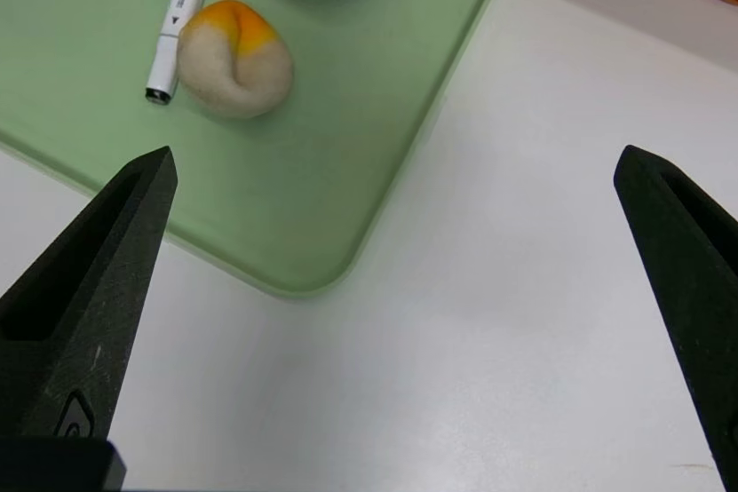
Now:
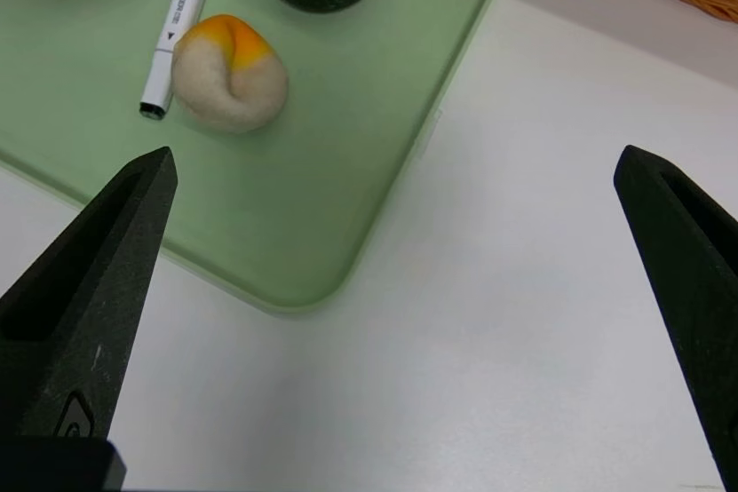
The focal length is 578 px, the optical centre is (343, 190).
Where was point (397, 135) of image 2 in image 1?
[402, 121]
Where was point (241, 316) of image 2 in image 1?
[247, 300]
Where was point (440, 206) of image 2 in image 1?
[443, 192]
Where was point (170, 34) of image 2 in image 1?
[175, 18]
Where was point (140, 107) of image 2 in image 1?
[146, 92]
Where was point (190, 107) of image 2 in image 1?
[196, 94]
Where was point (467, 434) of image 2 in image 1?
[467, 415]
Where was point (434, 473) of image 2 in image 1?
[435, 452]
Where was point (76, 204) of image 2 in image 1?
[84, 189]
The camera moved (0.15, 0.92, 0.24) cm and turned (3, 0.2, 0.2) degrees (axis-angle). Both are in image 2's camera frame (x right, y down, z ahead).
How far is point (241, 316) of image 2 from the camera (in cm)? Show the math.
Match in image 1: (247, 300)
Lens distortion: small
With the camera's turn undone = (247, 300) rotated by (-3, -0.2, -0.2) degrees = (244, 332)
Disparity in y = 332 - 316 = 16 px
Pixels from centre = 332 - 190 = 142 px
Depth = (focal length · move down - pixels from centre · move ahead) / disparity = (578 · 0.92 - 142 · 0.24) / 16 = (531.76 - 34.08) / 16 = 497.68 / 16 = 31.1 cm
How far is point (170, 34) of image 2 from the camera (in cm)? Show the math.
Match in image 1: (175, 18)
Lens distortion: small
With the camera's turn undone = (175, 18) rotated by (-3, -0.2, -0.2) degrees = (175, 51)
Disparity in y = 51 - 34 = 17 px
Pixels from centre = 51 - 190 = -139 px
Depth = (focal length · move down - pixels from centre · move ahead) / disparity = (578 · 0.92 - (-139) · 0.24) / 17 = (531.76 - (-33.36)) / 17 = 565.12 / 17 = 33.2 cm
